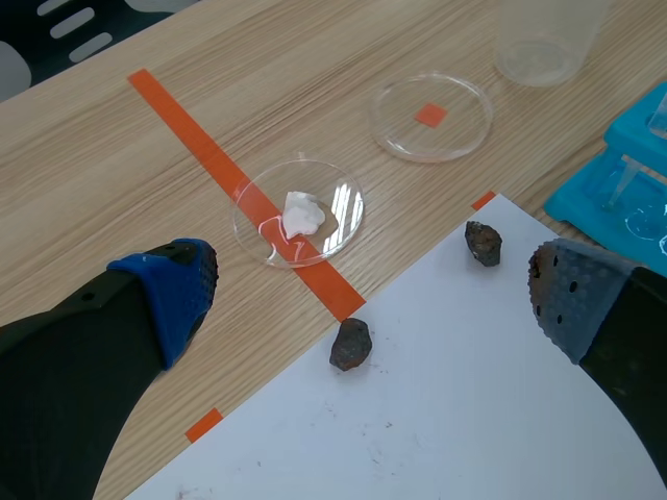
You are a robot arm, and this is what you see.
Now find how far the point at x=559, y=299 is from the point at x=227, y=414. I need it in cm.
18.0 centimeters.
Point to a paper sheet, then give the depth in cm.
x=448, y=418, 20.6 centimeters
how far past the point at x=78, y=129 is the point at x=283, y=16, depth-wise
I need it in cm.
5.7 centimeters.
